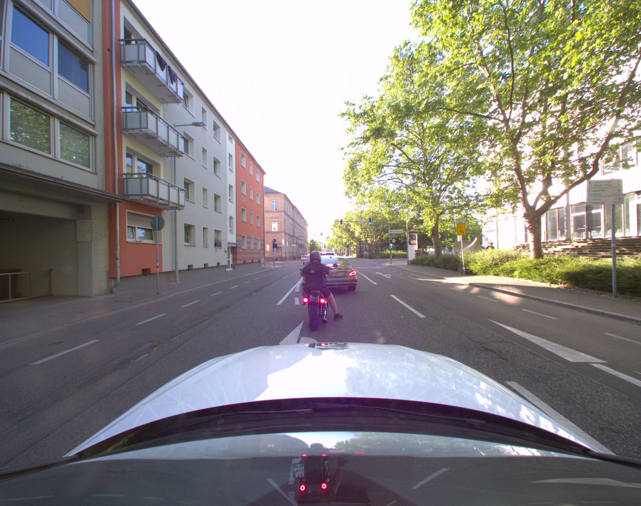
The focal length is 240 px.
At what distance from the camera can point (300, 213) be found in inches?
2807

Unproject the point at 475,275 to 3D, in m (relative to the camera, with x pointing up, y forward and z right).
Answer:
(-1.37, 13.93, 8.72)

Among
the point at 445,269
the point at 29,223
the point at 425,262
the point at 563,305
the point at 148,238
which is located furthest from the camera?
the point at 425,262

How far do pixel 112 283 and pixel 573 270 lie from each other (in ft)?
57.7

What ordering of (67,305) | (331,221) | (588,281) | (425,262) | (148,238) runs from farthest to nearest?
(331,221) > (425,262) > (148,238) > (588,281) > (67,305)

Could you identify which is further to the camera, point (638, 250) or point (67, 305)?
point (638, 250)

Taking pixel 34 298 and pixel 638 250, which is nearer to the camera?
pixel 34 298

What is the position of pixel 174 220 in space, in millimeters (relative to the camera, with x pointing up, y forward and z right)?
(1708, 13269, -8346)

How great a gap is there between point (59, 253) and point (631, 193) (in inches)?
1347

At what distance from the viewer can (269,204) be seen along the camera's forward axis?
48765 mm

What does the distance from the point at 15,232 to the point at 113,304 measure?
5450mm

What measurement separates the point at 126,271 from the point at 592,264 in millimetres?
17989

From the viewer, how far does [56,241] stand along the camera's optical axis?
9.05 metres

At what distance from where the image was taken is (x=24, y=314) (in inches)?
252

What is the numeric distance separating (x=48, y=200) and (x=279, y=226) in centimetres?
4090

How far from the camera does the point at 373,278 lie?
14.3 metres

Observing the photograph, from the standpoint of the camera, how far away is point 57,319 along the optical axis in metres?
6.08

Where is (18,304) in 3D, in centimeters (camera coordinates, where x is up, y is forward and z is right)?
(-163, 752, -961)

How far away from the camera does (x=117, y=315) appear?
21.7ft

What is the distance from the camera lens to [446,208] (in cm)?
2079

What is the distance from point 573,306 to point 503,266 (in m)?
5.95

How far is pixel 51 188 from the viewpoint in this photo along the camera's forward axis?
7203 millimetres

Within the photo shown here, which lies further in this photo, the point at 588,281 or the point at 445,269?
the point at 445,269
